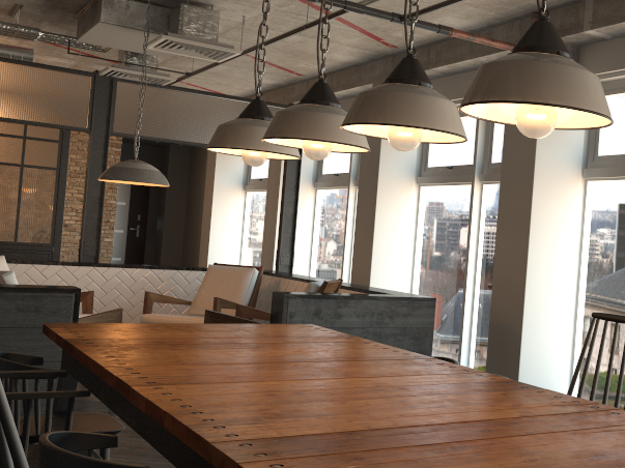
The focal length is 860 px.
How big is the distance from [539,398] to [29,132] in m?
9.17

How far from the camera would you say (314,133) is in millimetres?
3044

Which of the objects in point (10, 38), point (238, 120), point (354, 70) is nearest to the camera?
point (238, 120)

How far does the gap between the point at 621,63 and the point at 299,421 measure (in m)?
4.72

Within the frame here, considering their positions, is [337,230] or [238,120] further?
[337,230]

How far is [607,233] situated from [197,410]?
4638 mm

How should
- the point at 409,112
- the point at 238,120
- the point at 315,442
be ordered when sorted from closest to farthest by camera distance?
the point at 315,442 < the point at 409,112 < the point at 238,120

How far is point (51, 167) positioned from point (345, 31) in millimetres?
4220

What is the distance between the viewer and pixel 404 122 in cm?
242

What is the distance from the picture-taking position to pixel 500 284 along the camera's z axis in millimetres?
6673

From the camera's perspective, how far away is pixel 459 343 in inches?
317

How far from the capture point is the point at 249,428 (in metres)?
2.15

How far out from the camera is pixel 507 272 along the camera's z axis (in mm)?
6590

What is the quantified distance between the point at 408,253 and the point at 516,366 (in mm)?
2935

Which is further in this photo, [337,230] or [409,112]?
[337,230]

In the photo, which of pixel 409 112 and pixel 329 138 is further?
pixel 329 138

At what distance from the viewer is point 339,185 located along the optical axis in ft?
36.2

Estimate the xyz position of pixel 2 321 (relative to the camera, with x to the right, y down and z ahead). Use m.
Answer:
(-1.64, 0.50, 5.79)

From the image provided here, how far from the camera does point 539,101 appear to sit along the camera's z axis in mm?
1797

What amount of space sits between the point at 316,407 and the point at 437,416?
0.33m

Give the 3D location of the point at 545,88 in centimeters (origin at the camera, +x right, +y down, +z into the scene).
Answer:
(47, -31, 181)

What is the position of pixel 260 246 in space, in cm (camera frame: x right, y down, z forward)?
(-69, 19, 1365)

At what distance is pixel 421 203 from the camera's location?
915 cm
